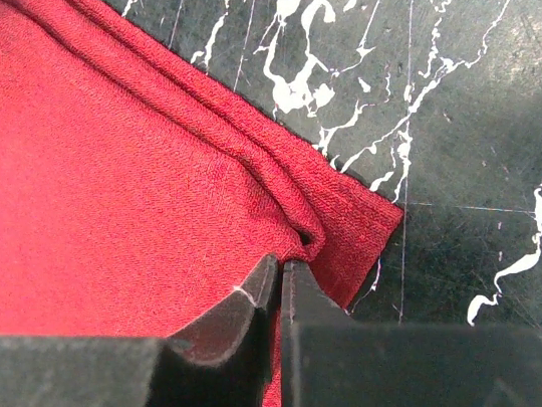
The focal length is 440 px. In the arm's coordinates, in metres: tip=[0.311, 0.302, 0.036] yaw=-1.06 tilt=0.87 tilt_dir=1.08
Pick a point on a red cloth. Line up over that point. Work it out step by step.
Red cloth: pixel (141, 185)
Going straight down, the gripper lands at: (307, 252)
Offset right in the image ~ -0.081 m
Offset up in the image ~ 0.023 m
Image right, in the arm's axes = (cos(yaw), sin(yaw)) = (cos(-1.06), sin(-1.06)) = (0.489, -0.872)
Image up, in the arm's axes = (-sin(yaw), cos(yaw)) = (0.872, 0.489)
Move = offset right * image right + offset up * image up = -0.081 * (0.489, -0.872) + 0.023 * (0.872, 0.489) = (-0.020, 0.082) m
New position = tip + move = (0.311, 0.302) + (-0.020, 0.082) = (0.291, 0.384) m
Length of the move = sqrt((-0.020)**2 + 0.082**2) = 0.084 m
Lined up before moving (within 0.02 m)? 0.084 >= 0.02, so no
